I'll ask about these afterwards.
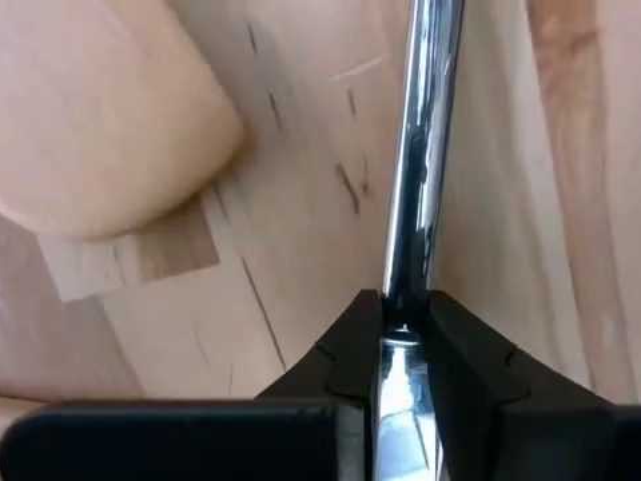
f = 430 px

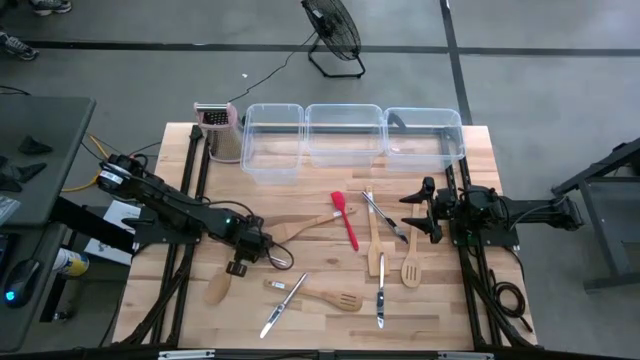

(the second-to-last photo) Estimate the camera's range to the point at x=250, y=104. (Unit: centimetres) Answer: 12 centimeters
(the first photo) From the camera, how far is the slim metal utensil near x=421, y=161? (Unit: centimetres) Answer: 10 centimeters
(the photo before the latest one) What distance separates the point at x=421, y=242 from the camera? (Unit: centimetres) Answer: 10 centimeters
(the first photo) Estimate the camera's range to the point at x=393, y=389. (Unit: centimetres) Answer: 11 centimeters
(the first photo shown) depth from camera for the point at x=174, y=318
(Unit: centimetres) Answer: 13 centimeters
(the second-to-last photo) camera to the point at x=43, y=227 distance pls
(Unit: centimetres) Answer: 12 centimeters
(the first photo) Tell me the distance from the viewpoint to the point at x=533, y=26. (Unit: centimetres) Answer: 11 centimeters
